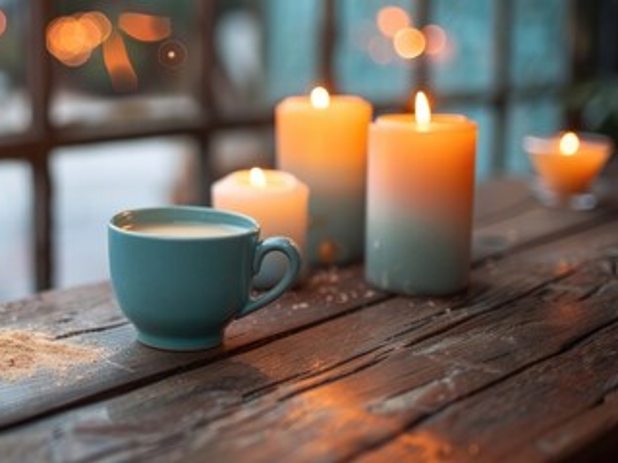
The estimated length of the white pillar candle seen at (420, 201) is 134 mm.
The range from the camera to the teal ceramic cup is 897 mm.
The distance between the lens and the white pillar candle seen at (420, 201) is 1026 mm.
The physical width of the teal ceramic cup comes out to 112 mm.
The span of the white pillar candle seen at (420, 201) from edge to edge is 70 mm.
